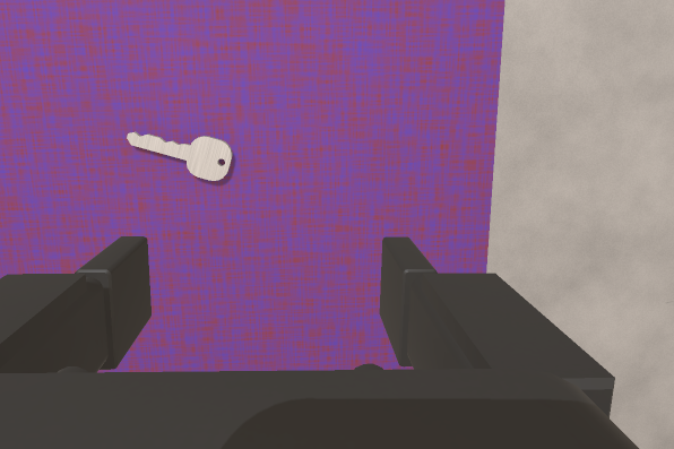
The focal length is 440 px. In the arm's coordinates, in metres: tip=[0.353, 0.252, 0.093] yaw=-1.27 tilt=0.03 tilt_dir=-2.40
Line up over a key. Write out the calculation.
Key: pixel (193, 154)
Where the gripper would land: (278, 186)
Error right in the picture ≈ -0.045 m
Error up in the picture ≈ 0.019 m
Picture right, in the arm's axes = (cos(yaw), sin(yaw)) = (cos(-1.27), sin(-1.27)) = (0.296, -0.955)
Picture up, in the arm's axes = (-sin(yaw), cos(yaw)) = (0.955, 0.296)
Move = error right · picture right + error up · picture up = -0.045 · (0.296, -0.955) + 0.019 · (0.955, 0.296) = (0.005, 0.049) m
Target = tip + move = (0.353, 0.252) + (0.005, 0.049) = (0.358, 0.301) m
Distance to move = √(0.005² + 0.049²) = 0.049 m
Lined up already (within 0.02 m)? 0.049 ≥ 0.02, so no
